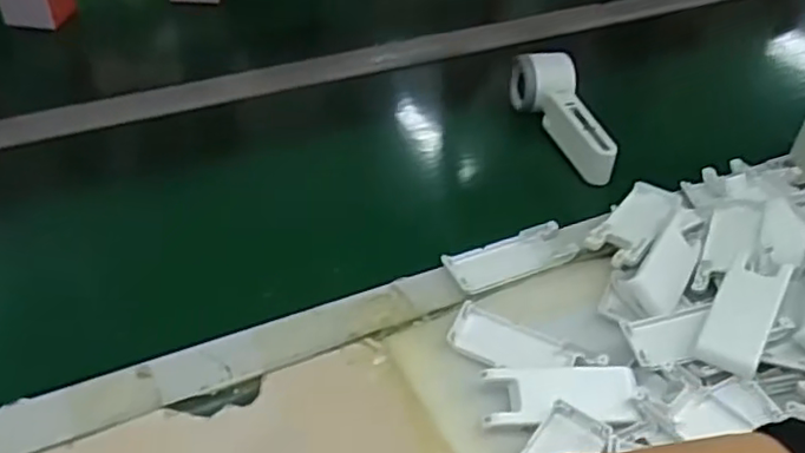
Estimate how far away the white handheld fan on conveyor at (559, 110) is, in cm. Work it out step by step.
Edge pixels: (528, 53), (598, 186)
Real size ≈ 14.4 cm
Apparent size = √((598 − 528)² + (186 − 53)²) = 150 px
Focal length ≈ 730 px
Distance from the camera = focal length × real size / apparent size = 730 × 14.4 / 150 = 70.1 cm
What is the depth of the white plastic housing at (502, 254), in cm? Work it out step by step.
Edge pixels: (456, 282), (577, 243)
Real size ≈ 10.2 cm
Apparent size = √((577 − 456)² + (282 − 243)²) = 127 px
Distance from the camera = focal length × real size / apparent size = 730 × 10.2 / 127 = 58.6 cm
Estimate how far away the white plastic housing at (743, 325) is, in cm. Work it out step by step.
Edge pixels: (785, 264), (742, 378)
Real size ≈ 8.3 cm
Apparent size = √((785 − 742)² + (378 − 264)²) = 122 px
Distance from the camera = focal length × real size / apparent size = 730 × 8.3 / 122 = 49.7 cm
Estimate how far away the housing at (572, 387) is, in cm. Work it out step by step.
Edge pixels: (482, 422), (639, 416)
Real size ≈ 10.2 cm
Apparent size = √((639 − 482)² + (422 − 416)²) = 157 px
Distance from the camera = focal length × real size / apparent size = 730 × 10.2 / 157 = 47.4 cm
